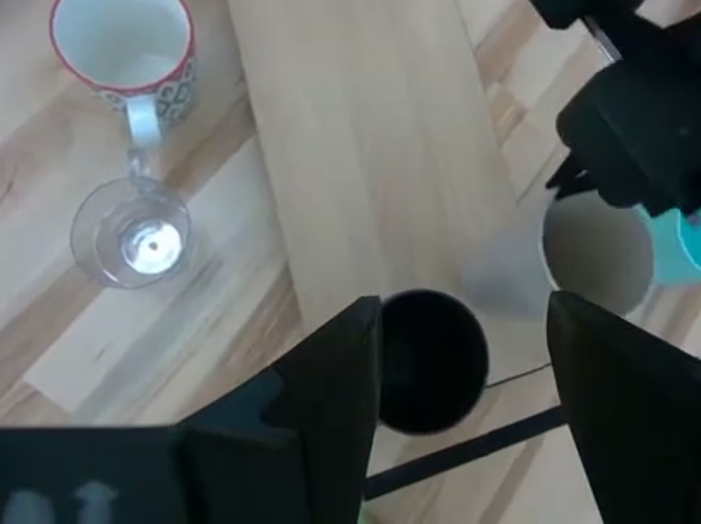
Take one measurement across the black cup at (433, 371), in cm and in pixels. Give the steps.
Actual size ≈ 7.5 cm
Endpoints: (432, 433), (436, 292)
Apparent size = √((436 − 432)² + (433 − 292)²) = 141 px
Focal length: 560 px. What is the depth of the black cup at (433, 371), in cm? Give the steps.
Depth = focal length × actual size / apparent size = 560 × 7.5 / 141 = 29.8 cm
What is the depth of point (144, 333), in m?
0.421
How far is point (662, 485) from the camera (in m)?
0.066
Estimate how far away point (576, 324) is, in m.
0.090
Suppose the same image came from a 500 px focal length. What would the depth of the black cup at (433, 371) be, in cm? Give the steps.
Depth = focal length × actual size / apparent size = 500 × 7.5 / 141 = 26.6 cm
